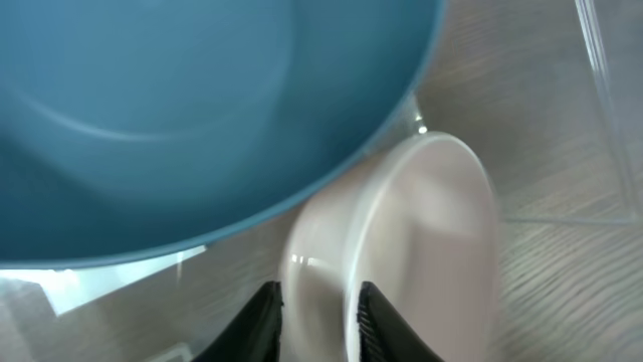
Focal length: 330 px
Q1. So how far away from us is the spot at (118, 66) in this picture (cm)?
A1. Estimated at 14.8 cm.

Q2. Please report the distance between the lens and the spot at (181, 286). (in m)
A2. Around 0.166 m.

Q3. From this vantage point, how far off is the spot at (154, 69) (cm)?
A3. Somewhere near 15.2 cm.

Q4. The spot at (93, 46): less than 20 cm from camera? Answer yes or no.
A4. yes

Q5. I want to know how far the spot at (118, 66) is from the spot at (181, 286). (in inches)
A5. It's about 4.3 in.

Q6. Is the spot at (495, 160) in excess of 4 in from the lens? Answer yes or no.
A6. yes

